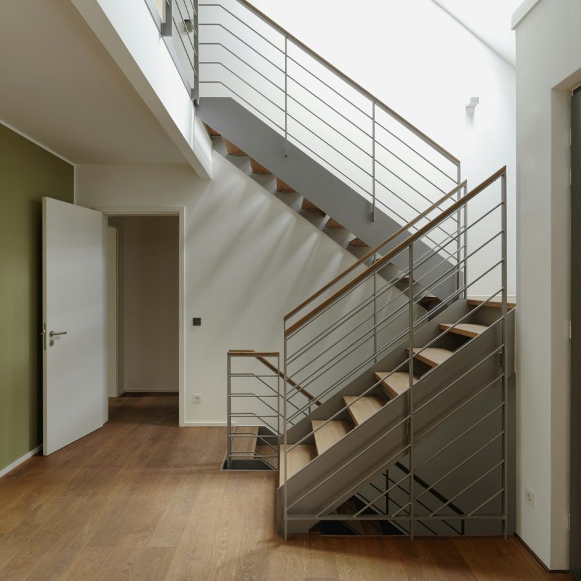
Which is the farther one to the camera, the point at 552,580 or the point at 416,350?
the point at 416,350

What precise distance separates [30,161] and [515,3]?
448 centimetres

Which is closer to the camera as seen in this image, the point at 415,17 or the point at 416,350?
the point at 416,350

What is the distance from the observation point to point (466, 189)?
4.94m

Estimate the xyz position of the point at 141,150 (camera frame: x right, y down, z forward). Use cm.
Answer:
(-134, -126, 488)

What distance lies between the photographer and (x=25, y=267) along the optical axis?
14.5 ft

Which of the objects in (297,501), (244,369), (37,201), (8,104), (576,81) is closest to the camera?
(576,81)

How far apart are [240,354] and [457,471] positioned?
7.01 ft

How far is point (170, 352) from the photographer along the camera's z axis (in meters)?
7.40

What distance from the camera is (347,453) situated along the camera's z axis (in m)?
3.01

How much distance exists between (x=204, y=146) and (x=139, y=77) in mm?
2157

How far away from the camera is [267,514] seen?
3297 mm

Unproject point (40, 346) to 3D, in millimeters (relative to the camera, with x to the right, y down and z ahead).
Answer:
(-2150, 480, 4660)

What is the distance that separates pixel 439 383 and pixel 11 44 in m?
2.83

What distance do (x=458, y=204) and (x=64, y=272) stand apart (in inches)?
134

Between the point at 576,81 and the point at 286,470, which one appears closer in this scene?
the point at 576,81

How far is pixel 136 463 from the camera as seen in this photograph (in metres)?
4.24

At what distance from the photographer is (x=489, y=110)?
553 centimetres

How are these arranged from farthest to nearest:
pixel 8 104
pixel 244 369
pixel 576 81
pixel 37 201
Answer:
pixel 244 369
pixel 37 201
pixel 8 104
pixel 576 81

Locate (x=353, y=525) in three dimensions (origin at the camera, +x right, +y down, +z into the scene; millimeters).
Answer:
(480, 1789, 4133)

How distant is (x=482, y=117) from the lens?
217 inches

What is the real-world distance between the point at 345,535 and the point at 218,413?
261cm

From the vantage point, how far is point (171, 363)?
7.40 meters
